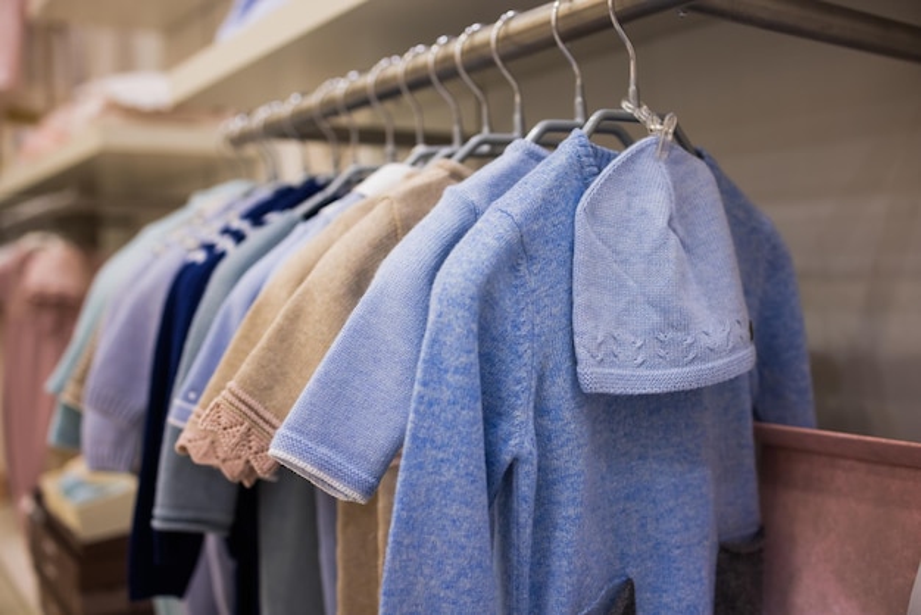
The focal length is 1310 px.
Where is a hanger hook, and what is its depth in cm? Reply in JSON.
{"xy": [508, 72], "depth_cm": 89.8}
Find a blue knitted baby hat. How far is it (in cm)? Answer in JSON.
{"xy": [655, 278], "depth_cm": 76.9}
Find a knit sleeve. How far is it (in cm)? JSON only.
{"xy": [308, 331], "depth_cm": 83.6}
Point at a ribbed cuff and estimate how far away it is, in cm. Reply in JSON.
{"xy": [322, 468], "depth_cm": 75.1}
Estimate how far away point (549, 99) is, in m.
1.166
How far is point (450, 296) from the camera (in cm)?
73.3
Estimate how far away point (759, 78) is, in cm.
100.5
